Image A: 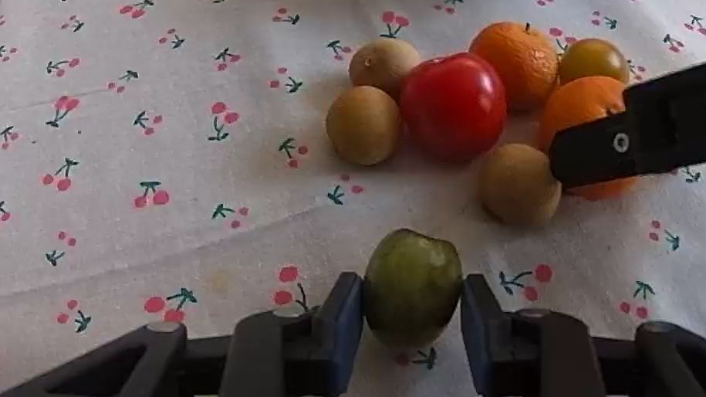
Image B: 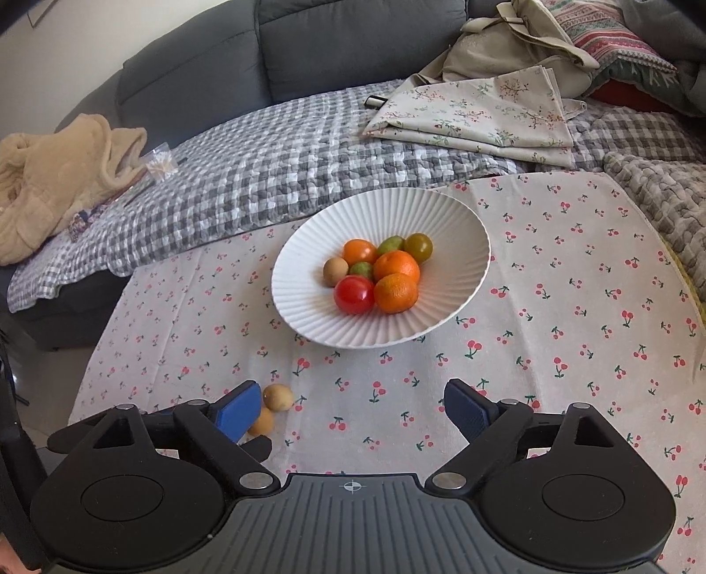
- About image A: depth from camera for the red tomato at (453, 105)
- approximately 20 cm
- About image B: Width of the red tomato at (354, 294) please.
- approximately 4 cm
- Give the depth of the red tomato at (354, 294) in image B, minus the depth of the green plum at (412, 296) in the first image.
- 14 cm
